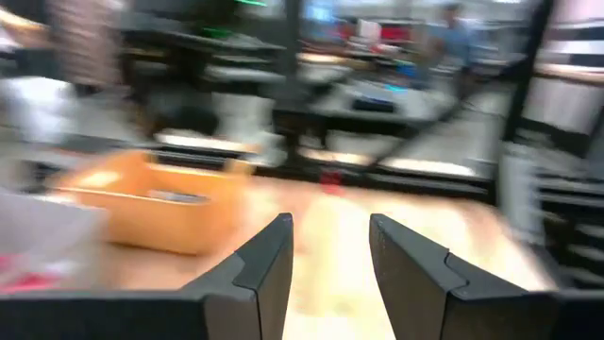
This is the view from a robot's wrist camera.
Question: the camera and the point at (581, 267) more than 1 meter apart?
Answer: no

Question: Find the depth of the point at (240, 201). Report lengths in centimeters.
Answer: 41.7

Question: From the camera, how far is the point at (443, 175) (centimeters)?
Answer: 55.8

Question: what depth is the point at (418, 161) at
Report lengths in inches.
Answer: 23.4

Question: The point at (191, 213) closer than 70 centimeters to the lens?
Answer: yes

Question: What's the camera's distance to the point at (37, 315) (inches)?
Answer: 1.4

